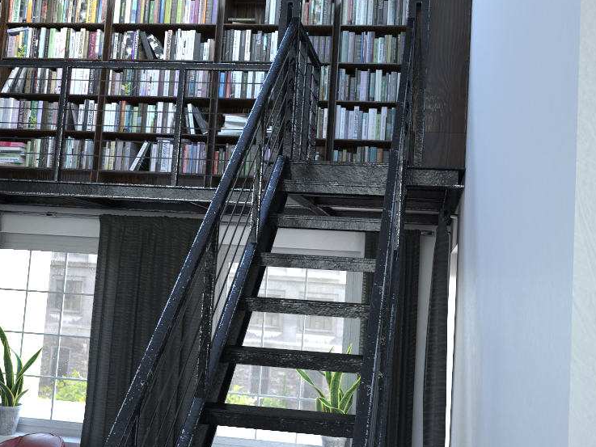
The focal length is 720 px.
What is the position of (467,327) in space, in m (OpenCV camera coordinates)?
(0.61, 0.38, 2.59)

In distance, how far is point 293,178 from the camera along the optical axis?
3.37 metres

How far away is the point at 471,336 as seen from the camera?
7.54ft

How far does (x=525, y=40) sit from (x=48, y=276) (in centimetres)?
540

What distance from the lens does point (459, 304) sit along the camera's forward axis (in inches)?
128

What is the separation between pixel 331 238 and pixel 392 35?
161 cm

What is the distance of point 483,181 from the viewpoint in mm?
2112

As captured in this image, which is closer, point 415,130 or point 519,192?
point 519,192

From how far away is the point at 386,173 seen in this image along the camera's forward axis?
3.29 m

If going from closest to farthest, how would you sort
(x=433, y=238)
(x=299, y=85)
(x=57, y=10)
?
1. (x=299, y=85)
2. (x=433, y=238)
3. (x=57, y=10)

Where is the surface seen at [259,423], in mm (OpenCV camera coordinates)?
(-122, 631, 2280)

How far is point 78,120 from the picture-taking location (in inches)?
223

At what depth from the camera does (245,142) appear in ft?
8.62

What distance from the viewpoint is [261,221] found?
297cm

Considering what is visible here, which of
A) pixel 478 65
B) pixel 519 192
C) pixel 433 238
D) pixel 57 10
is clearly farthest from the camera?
pixel 57 10

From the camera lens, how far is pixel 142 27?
5626 mm

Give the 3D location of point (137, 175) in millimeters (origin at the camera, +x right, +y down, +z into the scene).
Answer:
(-1254, -379, 5635)

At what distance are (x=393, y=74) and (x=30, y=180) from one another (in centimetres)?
264

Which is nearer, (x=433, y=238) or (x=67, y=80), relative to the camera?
(x=67, y=80)

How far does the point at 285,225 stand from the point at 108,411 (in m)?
3.13

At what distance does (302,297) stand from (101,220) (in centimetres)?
169

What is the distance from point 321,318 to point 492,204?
3.90 metres

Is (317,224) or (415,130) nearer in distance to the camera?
(317,224)
